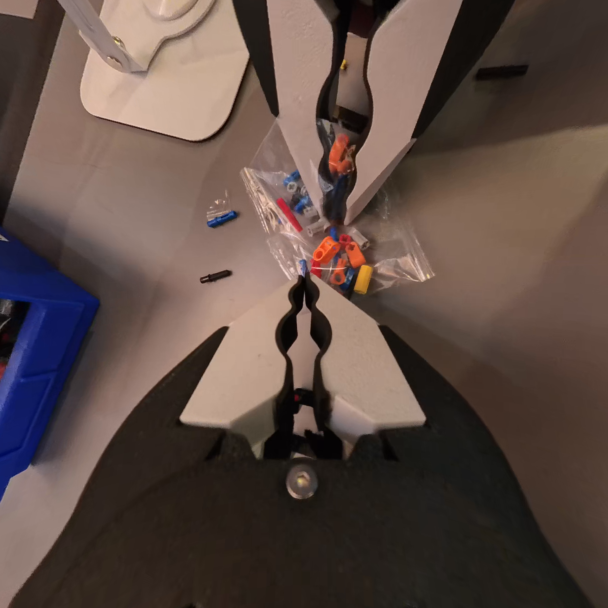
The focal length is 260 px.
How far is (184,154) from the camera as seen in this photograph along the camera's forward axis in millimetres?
208

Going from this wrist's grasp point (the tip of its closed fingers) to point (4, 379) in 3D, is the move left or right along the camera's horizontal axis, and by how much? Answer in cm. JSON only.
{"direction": "left", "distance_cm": 21.5}

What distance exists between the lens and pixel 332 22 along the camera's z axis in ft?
0.293

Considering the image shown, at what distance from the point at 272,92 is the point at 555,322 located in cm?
18.3

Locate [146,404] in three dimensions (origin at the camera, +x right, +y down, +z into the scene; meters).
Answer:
(-0.042, 0.027, 0.068)

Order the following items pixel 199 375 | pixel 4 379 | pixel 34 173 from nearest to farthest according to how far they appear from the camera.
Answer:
pixel 199 375
pixel 4 379
pixel 34 173

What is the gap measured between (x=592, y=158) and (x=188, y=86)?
0.894ft

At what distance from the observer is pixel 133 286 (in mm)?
219

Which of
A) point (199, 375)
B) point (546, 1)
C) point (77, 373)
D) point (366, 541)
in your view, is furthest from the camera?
point (77, 373)

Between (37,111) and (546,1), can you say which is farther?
(37,111)

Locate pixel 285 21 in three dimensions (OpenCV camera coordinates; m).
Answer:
(-0.007, -0.102, 0.092)

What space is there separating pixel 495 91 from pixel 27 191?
1.339ft

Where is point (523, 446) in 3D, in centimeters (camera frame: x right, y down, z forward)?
(12.1, 7.8, 14.1)

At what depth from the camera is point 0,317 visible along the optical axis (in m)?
0.189

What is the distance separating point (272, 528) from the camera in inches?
1.70

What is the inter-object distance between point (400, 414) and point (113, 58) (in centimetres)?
30.7

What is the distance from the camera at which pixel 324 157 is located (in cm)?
12.8

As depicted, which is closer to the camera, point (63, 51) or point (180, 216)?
point (180, 216)

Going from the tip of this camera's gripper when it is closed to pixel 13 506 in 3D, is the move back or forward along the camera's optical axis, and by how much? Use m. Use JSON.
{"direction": "forward", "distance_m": 0.104}

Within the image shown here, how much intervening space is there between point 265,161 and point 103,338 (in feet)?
0.677

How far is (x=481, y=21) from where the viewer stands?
0.258 feet

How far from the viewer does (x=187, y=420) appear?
64mm

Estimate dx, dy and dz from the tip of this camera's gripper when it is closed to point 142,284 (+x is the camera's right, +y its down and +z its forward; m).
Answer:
(-0.137, -0.001, 0.065)

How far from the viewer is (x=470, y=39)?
0.082 m

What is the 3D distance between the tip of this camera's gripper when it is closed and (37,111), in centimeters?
34.1

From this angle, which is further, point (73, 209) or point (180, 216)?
point (73, 209)
